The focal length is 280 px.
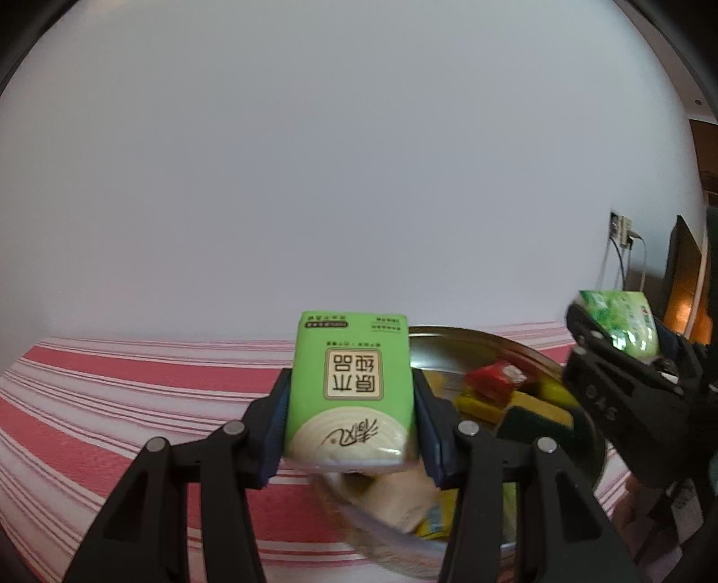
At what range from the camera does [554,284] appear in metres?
0.524

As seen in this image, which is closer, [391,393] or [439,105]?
[391,393]

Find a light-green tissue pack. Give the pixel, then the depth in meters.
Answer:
(350, 381), 0.100 meters

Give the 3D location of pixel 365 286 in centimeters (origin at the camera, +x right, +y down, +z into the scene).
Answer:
(2.5, -2.4, 43.0)

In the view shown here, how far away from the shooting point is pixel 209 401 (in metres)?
0.272

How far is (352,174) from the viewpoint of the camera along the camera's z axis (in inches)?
14.07

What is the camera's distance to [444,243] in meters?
0.424

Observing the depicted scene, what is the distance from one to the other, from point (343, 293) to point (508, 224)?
1.076ft

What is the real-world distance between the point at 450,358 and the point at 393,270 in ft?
0.558

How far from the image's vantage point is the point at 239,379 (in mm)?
320

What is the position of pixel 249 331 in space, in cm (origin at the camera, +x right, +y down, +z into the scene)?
(-16.3, 4.7, 42.6)

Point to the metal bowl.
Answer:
(516, 348)

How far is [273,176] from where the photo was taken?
0.341 meters

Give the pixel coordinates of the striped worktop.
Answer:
(112, 404)

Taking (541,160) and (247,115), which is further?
(541,160)

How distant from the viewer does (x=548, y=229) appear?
46.0cm

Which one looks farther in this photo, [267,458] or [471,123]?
[471,123]

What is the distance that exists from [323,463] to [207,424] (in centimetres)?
21.7

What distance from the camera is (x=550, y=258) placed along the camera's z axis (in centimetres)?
49.1

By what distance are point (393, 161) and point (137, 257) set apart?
42.8cm
